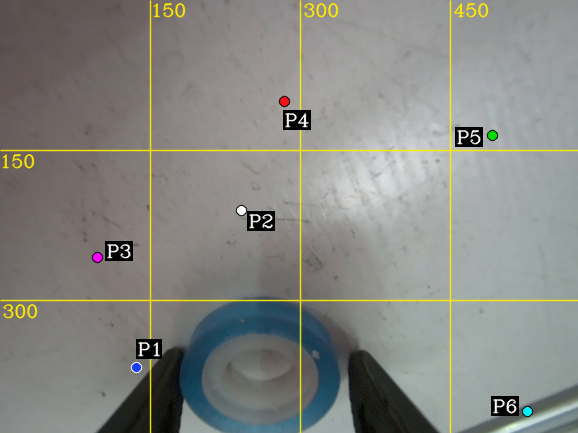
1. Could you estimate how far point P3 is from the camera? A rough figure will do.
Around 8 cm.
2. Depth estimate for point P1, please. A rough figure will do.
Estimated at 9 cm.
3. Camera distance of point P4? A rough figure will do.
7 cm.
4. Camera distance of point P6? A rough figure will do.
12 cm from the camera.
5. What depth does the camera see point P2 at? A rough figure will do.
8 cm or so.
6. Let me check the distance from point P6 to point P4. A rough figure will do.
Approximately 15 cm.
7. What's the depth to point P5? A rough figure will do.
Roughly 8 cm.
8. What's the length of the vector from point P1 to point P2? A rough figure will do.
I'd say 7 cm.
